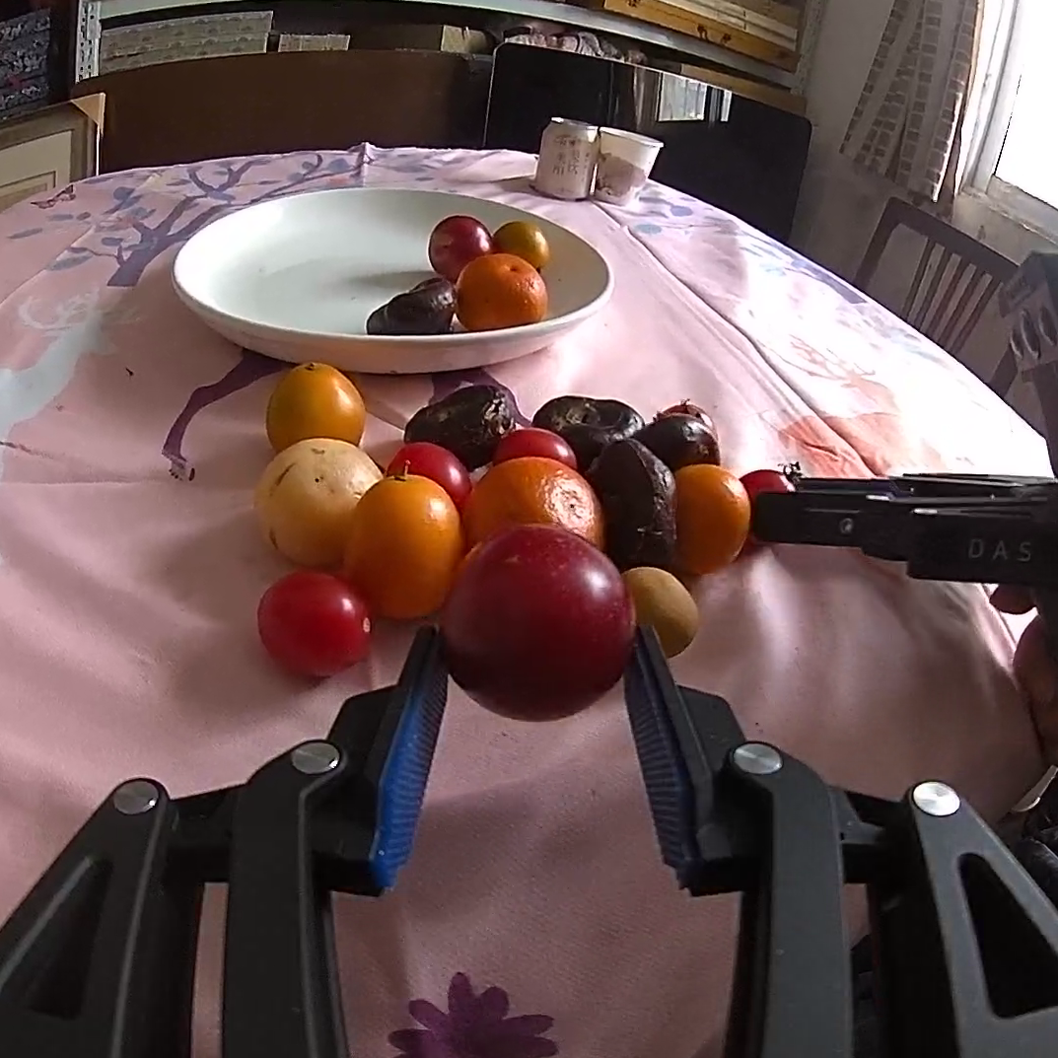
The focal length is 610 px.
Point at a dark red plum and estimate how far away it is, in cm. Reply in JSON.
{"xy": [535, 623], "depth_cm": 10.1}
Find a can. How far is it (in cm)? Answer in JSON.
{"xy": [568, 158], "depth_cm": 59.3}
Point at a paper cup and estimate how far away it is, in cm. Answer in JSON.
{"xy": [624, 165], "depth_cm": 60.5}
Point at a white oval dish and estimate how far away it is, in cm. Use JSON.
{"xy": [287, 281], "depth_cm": 33.3}
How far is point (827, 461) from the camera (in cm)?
28.3
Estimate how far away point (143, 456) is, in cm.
20.7
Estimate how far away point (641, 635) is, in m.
0.116
